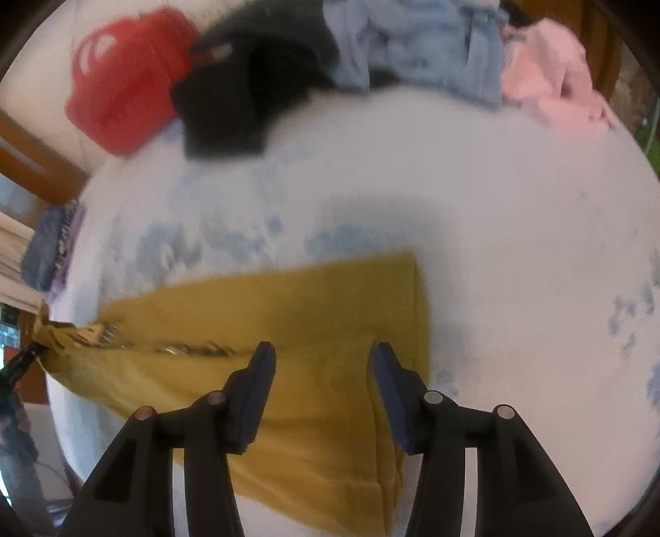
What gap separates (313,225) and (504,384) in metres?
0.19

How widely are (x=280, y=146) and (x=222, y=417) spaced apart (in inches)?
9.99

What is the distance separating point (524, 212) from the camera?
0.15m

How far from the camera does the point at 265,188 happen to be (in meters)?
0.23

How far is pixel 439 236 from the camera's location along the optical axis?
0.17m

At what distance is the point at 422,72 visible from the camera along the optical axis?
18.8 cm

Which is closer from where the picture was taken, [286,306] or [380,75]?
[286,306]

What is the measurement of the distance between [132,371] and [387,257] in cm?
28.3

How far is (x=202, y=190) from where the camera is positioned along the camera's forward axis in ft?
0.85

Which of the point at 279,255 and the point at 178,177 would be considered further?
the point at 178,177

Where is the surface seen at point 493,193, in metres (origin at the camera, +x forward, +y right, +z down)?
(0.164, 0.134, -0.071)

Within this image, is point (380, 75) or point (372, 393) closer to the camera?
point (372, 393)

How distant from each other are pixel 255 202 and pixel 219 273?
74 millimetres

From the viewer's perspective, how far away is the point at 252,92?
0.632 ft

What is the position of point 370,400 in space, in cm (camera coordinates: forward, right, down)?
(14.8, 2.8, 7.5)

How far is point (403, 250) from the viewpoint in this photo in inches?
6.87

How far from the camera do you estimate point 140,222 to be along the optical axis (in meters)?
0.29

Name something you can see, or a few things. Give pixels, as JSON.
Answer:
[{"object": "light-blue garment", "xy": [417, 41]}]
